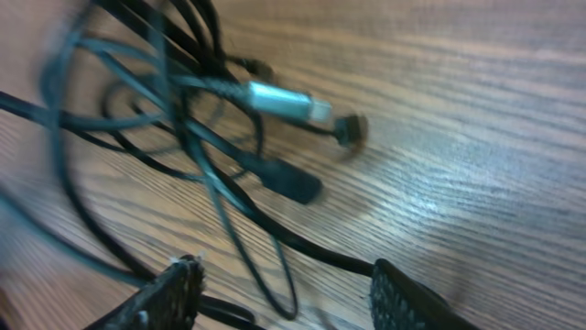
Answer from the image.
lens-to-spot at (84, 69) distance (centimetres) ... 34
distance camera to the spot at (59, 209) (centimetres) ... 31
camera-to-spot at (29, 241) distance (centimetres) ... 33
